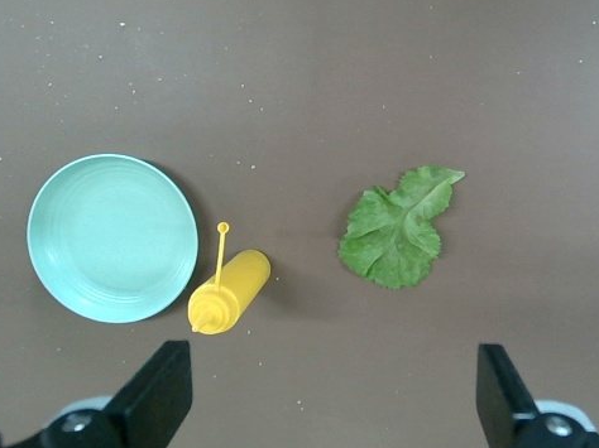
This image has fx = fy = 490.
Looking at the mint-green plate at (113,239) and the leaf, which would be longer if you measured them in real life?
the mint-green plate
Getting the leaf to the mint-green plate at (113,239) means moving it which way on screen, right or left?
left
